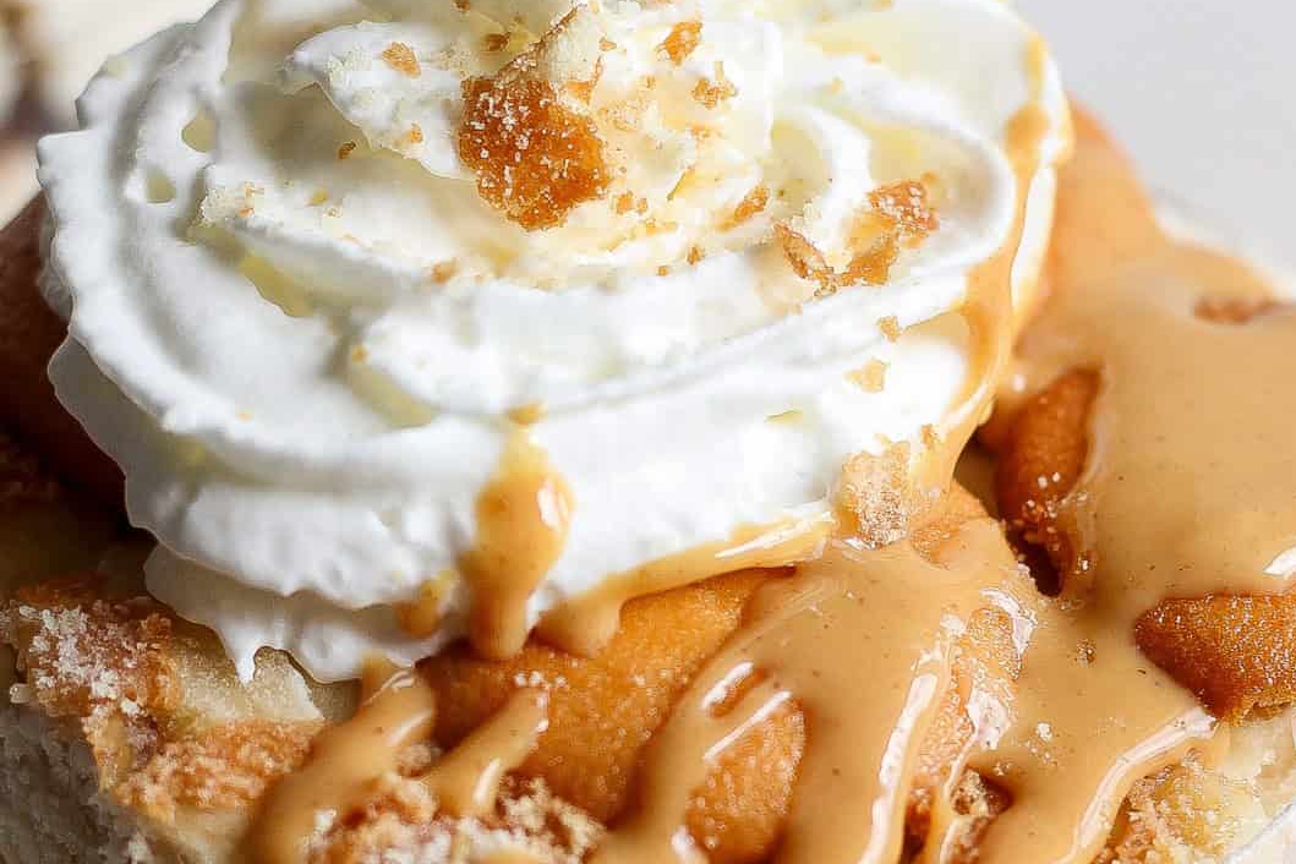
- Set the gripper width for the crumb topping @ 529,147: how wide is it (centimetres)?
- 1.0 centimeters
